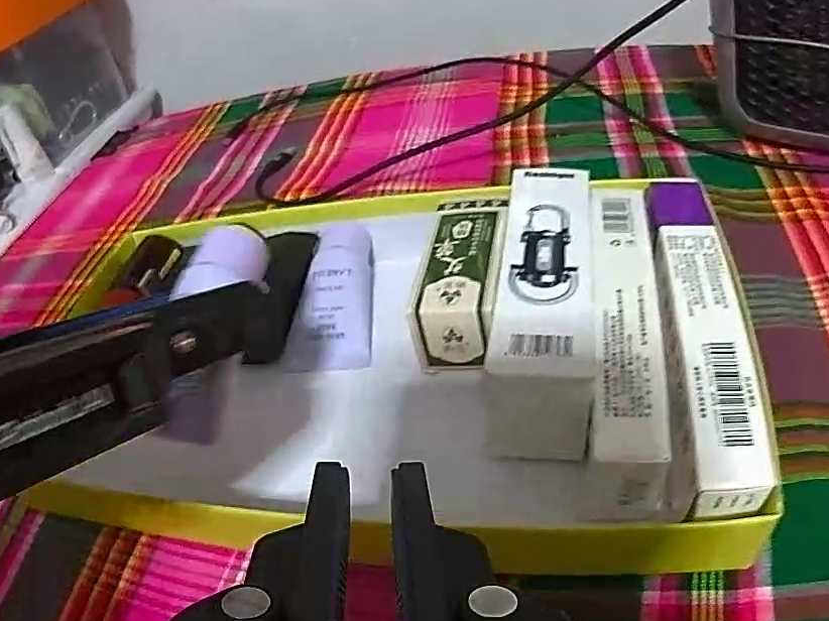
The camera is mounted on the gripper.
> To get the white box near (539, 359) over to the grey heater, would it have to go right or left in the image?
right
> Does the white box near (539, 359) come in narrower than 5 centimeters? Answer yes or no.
yes
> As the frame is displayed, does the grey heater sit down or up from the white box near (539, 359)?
up
